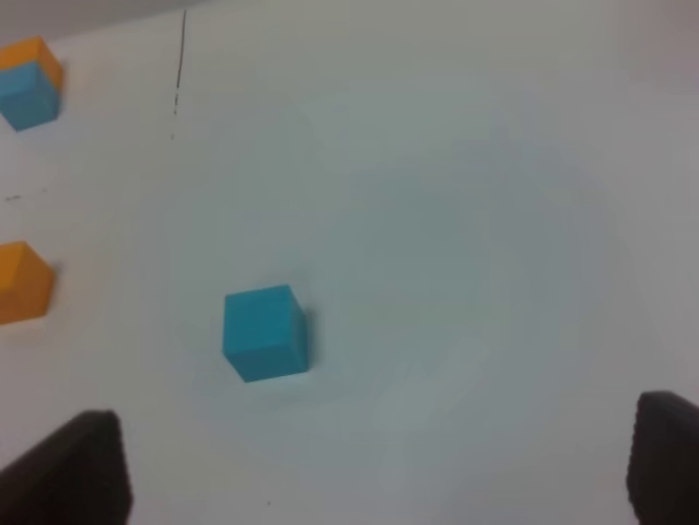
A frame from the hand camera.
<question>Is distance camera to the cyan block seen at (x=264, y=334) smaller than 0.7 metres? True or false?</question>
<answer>True</answer>
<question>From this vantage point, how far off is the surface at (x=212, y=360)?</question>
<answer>Roughly 0.434 metres.</answer>
